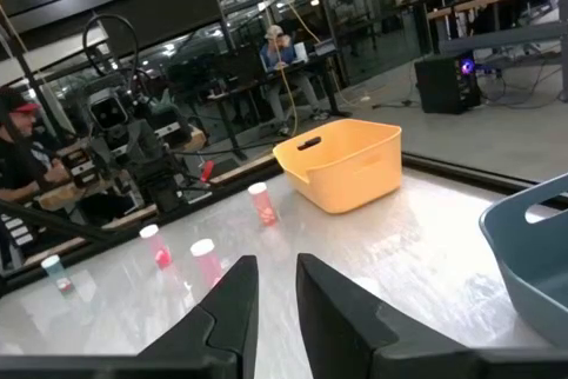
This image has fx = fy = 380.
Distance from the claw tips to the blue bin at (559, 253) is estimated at twenty-nine centimetres.
